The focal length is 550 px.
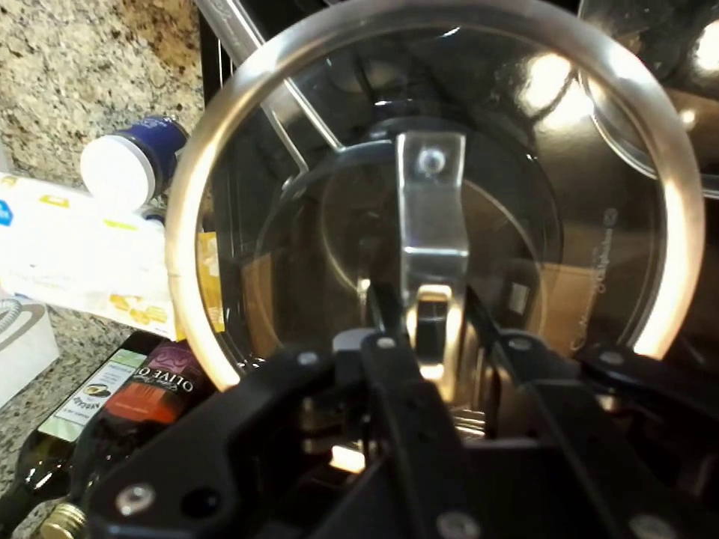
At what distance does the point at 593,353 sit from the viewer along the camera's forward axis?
0.414 ft

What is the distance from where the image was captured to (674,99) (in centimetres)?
38.3

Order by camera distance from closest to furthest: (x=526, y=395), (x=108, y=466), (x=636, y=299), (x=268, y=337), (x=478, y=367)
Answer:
(x=526, y=395), (x=478, y=367), (x=636, y=299), (x=268, y=337), (x=108, y=466)

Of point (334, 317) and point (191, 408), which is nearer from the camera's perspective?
point (334, 317)

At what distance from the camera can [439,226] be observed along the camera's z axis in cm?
15.1

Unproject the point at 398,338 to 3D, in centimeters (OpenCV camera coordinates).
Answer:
(0.9, 1.6, 13.1)

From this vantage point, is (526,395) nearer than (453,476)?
No

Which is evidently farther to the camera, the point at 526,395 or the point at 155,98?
the point at 155,98

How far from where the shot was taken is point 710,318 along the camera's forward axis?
17.24 inches

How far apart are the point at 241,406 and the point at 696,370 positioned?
47.0 cm

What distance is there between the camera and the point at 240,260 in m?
0.218

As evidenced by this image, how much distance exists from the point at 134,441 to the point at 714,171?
1.623ft

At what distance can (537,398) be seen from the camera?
4.01 inches

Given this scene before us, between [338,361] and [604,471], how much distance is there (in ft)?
0.203

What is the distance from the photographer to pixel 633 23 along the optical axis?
1.188 feet

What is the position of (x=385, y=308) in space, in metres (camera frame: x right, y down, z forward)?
(0.007, 0.011, 0.152)

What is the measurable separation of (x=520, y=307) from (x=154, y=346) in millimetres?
501

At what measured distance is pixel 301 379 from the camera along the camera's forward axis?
11.2 cm

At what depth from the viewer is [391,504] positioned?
8.2 cm

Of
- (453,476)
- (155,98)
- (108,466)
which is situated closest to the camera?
(453,476)

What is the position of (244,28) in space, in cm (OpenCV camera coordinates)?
(-5.6, -11.7, 26.4)

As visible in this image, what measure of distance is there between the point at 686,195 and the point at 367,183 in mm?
106

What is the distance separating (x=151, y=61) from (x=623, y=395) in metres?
0.487
